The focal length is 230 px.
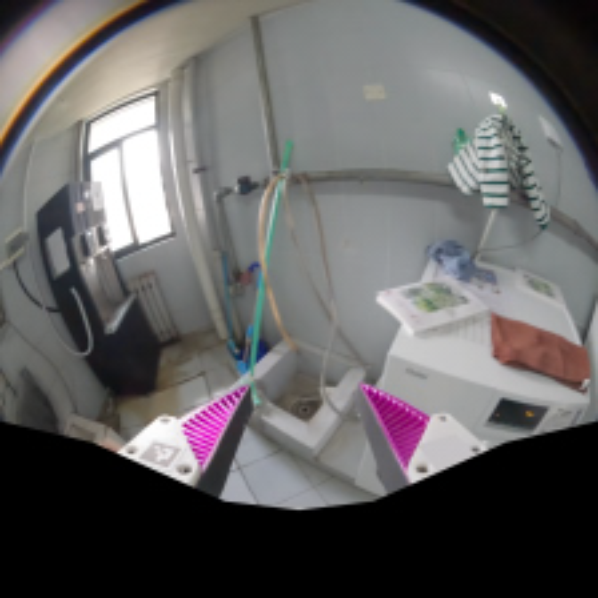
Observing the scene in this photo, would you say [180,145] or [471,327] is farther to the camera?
[180,145]

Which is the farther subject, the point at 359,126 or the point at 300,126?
the point at 300,126

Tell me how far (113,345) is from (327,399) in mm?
1415

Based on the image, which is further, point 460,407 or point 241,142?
point 241,142

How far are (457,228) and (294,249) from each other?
0.790 metres

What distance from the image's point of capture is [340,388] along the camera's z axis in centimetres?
111.6

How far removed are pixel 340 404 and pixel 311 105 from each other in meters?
1.393

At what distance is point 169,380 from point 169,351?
402 mm

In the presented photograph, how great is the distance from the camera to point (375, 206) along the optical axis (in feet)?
2.774

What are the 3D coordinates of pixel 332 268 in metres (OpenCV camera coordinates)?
(0.158, -0.144, 1.108)

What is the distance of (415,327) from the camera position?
1.298 ft

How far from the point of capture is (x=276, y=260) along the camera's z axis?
1.311 metres

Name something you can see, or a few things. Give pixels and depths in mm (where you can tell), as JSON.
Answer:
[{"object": "dark appliance", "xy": [89, 300]}, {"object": "white washing machine", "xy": [476, 383], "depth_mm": 265}, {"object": "small blue container", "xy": [447, 262], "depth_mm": 578}, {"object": "striped cloth", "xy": [500, 166]}, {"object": "reddish-brown towel", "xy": [535, 343]}, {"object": "window", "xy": [121, 174]}]

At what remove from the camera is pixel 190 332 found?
2129mm

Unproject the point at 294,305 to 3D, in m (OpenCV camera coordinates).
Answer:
(-0.026, 0.043, 1.379)

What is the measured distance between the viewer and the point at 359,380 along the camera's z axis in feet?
3.758

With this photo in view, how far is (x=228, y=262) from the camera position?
5.131ft

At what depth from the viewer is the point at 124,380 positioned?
1288 mm
